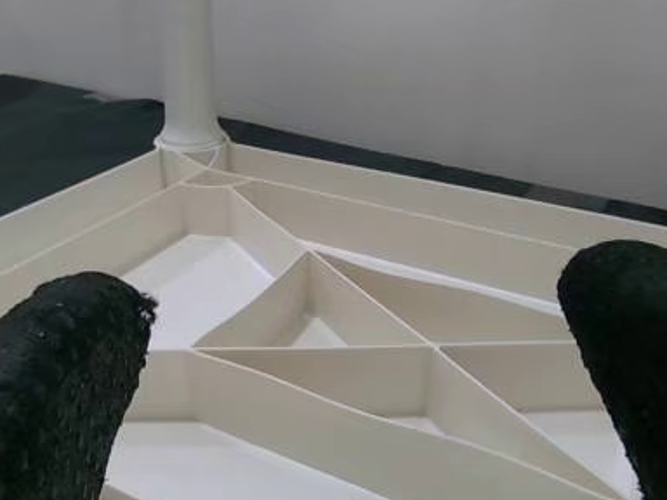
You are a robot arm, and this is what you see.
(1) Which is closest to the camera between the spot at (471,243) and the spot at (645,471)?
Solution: The spot at (645,471).
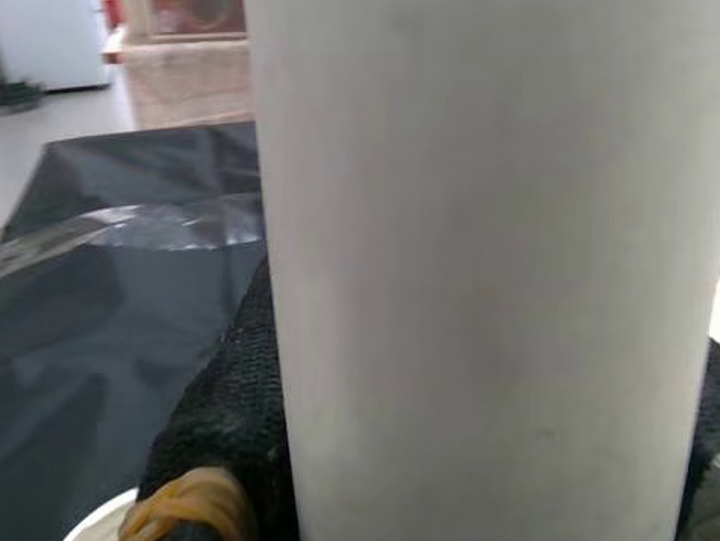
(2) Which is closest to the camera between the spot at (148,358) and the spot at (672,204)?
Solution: The spot at (672,204).
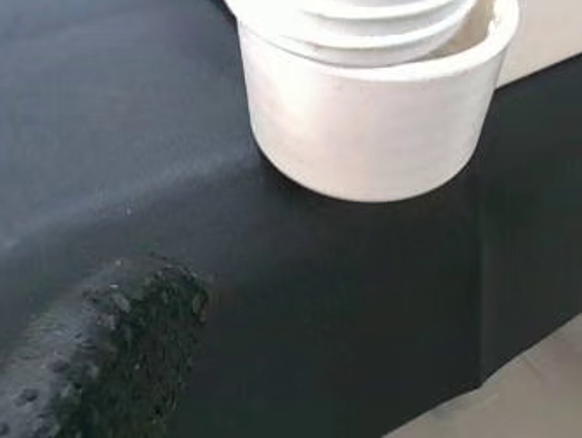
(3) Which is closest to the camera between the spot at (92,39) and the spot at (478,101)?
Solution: The spot at (478,101).
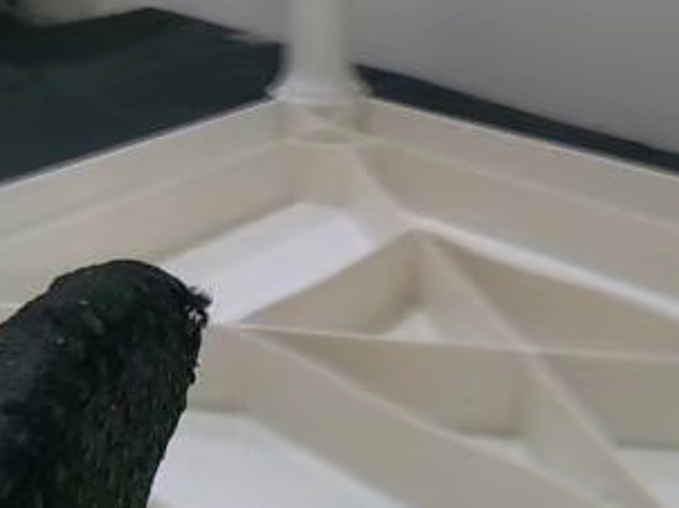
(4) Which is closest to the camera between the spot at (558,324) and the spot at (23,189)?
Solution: The spot at (558,324).
